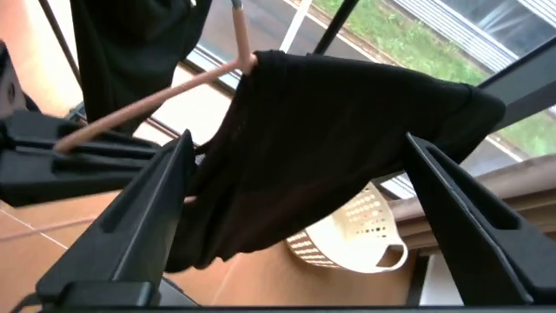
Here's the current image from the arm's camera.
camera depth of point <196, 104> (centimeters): 141
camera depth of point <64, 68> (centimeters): 125
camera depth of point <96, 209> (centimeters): 107
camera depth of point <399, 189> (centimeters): 152
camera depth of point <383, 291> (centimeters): 133
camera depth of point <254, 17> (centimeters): 118
